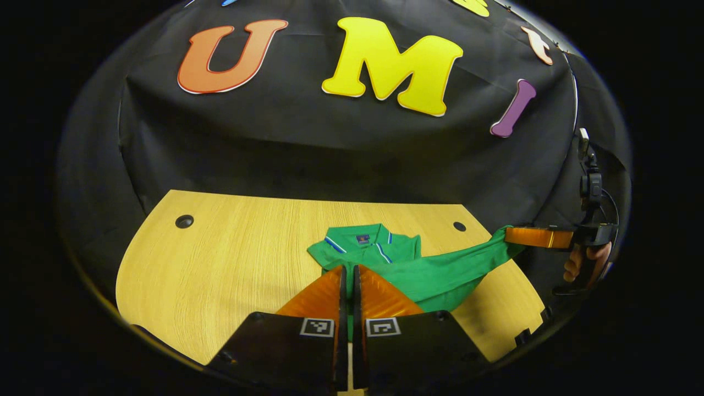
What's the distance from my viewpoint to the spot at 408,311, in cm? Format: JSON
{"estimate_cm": 7.5}
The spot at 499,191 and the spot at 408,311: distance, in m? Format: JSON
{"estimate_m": 0.628}
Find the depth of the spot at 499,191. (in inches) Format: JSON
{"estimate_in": 17.8}
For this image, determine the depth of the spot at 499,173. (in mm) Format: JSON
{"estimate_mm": 430}
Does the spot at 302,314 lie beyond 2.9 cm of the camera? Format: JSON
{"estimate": true}
